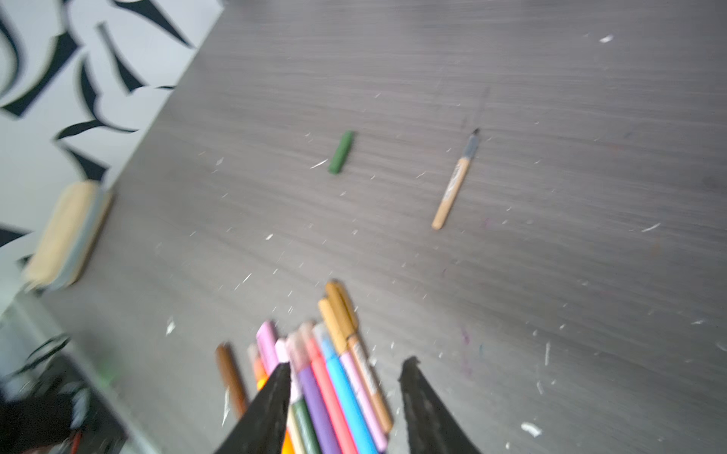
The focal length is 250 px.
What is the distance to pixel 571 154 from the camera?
259 mm

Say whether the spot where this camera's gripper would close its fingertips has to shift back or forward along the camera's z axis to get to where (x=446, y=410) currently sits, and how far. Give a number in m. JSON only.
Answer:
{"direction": "back", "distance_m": 0.025}

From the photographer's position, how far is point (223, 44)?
0.549m

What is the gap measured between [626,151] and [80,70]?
83.5 centimetres

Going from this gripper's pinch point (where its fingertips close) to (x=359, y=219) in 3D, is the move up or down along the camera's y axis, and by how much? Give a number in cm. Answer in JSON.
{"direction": "up", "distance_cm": 6.2}

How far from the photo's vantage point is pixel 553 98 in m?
0.283

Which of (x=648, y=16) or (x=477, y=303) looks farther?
(x=648, y=16)

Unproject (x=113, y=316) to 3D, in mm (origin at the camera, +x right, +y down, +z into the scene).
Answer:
(-360, 124, 391)

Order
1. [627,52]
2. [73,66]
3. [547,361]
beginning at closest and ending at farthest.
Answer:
1. [547,361]
2. [627,52]
3. [73,66]

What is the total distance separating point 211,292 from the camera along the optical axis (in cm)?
34.5

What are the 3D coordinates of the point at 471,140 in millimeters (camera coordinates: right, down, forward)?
(141, -95, 290)

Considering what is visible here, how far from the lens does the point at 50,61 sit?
17.70 inches

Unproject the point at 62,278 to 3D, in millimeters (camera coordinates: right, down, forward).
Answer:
(-476, 76, 423)

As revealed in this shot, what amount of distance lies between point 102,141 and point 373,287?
63.5 cm

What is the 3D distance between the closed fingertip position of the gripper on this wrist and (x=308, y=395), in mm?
189

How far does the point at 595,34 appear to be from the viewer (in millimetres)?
293

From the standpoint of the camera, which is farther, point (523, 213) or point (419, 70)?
point (419, 70)

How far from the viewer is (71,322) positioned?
417 mm

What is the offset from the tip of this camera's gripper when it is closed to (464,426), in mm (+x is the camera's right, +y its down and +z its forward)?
(100, 106, 121)

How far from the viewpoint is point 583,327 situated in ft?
0.697

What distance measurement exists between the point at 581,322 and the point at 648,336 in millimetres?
42

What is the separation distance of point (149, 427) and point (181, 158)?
0.386m

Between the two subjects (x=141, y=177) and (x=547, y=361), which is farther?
(x=141, y=177)

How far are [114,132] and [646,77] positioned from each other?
84.7 cm

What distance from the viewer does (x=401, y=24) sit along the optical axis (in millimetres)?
397

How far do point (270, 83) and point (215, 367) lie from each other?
0.426m

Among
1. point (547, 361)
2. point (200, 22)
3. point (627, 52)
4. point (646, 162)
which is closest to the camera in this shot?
point (547, 361)
